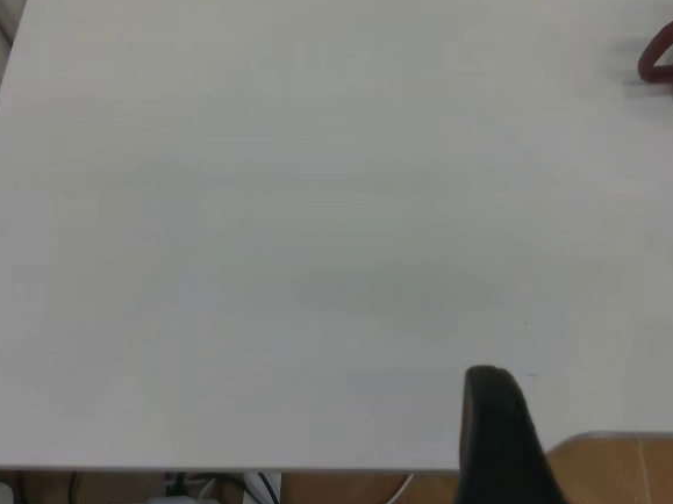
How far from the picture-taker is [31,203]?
0.541 m

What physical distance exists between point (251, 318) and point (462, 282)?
0.149 m

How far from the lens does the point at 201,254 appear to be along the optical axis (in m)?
0.516

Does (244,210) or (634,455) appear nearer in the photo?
(244,210)

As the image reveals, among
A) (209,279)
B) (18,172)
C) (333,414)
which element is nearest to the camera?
(333,414)

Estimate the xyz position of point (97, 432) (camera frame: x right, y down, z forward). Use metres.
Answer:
(-0.154, 0.117, 0.465)

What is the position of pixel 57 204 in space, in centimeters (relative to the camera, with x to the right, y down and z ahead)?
(-20.7, -3.5, 54.0)

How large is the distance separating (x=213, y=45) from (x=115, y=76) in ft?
0.271

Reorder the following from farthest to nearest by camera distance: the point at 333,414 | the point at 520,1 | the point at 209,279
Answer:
the point at 520,1 > the point at 209,279 > the point at 333,414

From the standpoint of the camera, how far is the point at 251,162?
54.8 cm

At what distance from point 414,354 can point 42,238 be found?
0.926 feet

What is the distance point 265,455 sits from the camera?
1.488 ft

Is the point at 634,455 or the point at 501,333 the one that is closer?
the point at 501,333

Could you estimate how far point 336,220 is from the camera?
1.713 feet

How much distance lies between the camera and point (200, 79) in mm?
584

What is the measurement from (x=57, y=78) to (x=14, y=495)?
1.073 meters

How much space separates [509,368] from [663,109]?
0.245 metres

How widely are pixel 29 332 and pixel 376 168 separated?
27.1cm

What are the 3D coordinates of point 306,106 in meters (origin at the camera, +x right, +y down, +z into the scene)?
(-0.024, -0.116, 0.568)

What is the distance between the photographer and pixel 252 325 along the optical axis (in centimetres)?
49.1

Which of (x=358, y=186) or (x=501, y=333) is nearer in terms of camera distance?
(x=501, y=333)

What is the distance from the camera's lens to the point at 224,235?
52.2 centimetres

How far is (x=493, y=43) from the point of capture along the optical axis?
584mm
